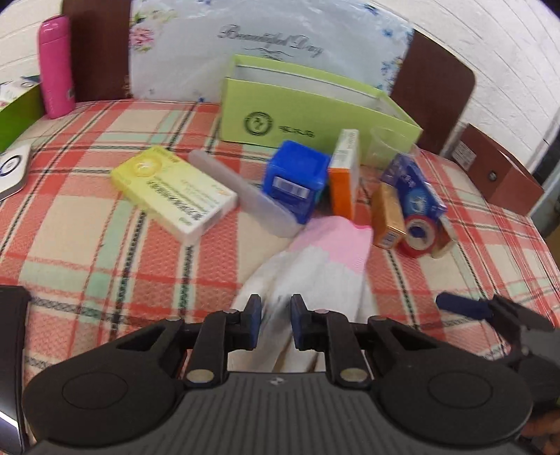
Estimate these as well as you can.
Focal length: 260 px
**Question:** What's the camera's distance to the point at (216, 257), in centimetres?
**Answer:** 21.5cm

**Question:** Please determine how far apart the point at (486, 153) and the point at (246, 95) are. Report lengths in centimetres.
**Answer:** 54.0cm

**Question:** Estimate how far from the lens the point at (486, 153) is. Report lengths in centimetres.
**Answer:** 42.8cm

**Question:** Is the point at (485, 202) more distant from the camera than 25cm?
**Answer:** Yes

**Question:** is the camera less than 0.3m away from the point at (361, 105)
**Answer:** No

